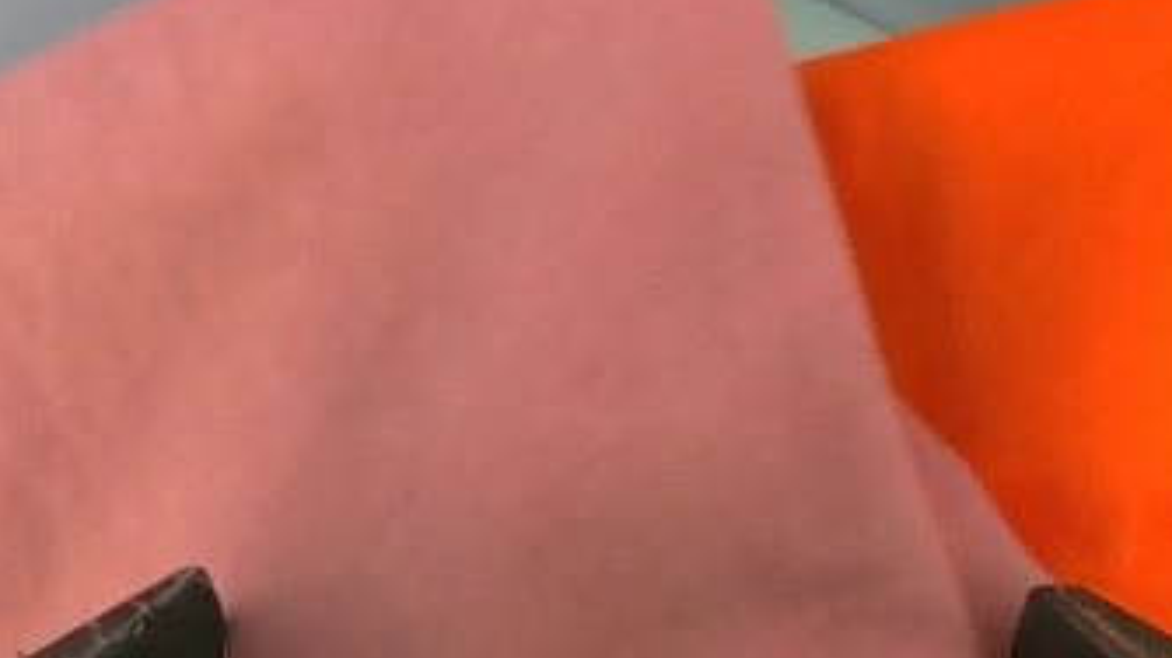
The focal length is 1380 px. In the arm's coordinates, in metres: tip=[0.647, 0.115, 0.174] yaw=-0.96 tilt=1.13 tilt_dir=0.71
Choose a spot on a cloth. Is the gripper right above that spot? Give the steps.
Cloth: at (1117, 215)
Spot straight below the gripper: (633, 609)
Offset right in the image ~ 0.056 m
Offset up in the image ~ 0.047 m
Image right, in the arm's axes = (cos(yaw), sin(yaw)) = (cos(-0.96), sin(-0.96)) = (0.574, -0.819)
Image up, in the arm's axes = (-sin(yaw), cos(yaw)) = (0.819, 0.574)
Move = offset right * image right + offset up * image up = 0.056 * (0.574, -0.819) + 0.047 * (0.819, 0.574) = (0.071, -0.019) m
New position = tip + move = (0.647, 0.115) + (0.071, -0.019) = (0.718, 0.096) m
Distance to move = sqrt(0.071**2 + (-0.019)**2) = 0.073 m
Lined up (within 0.02 m)? 0.073 >= 0.02, so no
